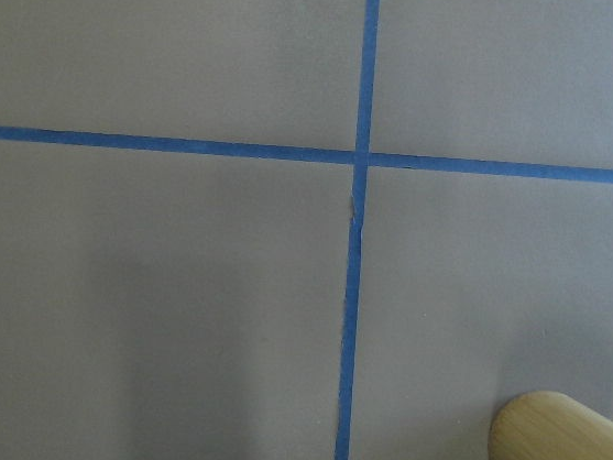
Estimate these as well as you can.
Query: What distance separates the spot at <467, 14> from the camera?
Result: 38.5cm
Query: How far is the spot at <325, 316> located from the spot at <606, 277>?
Result: 21.3cm
Query: Where along the depth axis is the spot at <535, 98>, counting from the camera?
Result: 38.3cm
Query: Say the depth of the spot at <44, 88>.
Result: 38.0cm
Query: Estimate the distance between the camera and the spot at <325, 316>.
Result: 37.5cm
